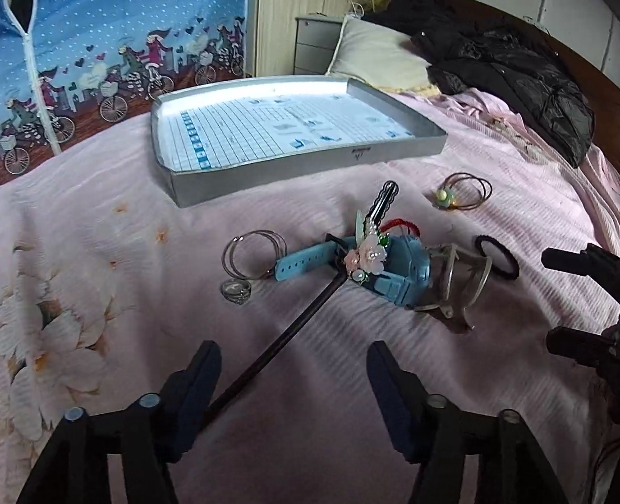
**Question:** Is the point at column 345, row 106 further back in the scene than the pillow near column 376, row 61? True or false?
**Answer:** false

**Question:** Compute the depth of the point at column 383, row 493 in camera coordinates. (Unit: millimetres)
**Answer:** 93 millimetres

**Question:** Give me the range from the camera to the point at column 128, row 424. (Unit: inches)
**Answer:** 2 inches

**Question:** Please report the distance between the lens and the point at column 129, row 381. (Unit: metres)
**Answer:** 0.12 metres

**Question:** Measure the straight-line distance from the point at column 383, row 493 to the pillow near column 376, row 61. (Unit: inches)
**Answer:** 37 inches

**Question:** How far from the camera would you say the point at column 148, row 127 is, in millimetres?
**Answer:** 311 millimetres

